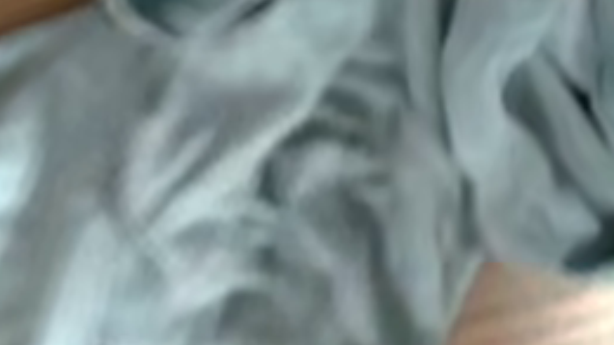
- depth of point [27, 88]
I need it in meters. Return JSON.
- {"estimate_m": 0.215}
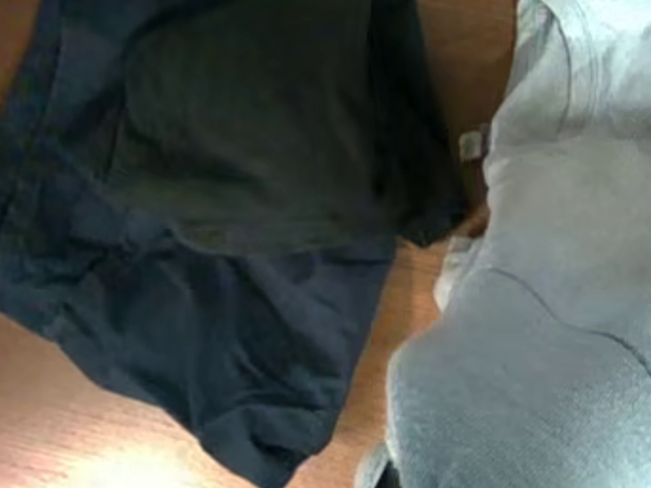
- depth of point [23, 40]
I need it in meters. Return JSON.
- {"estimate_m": 0.487}
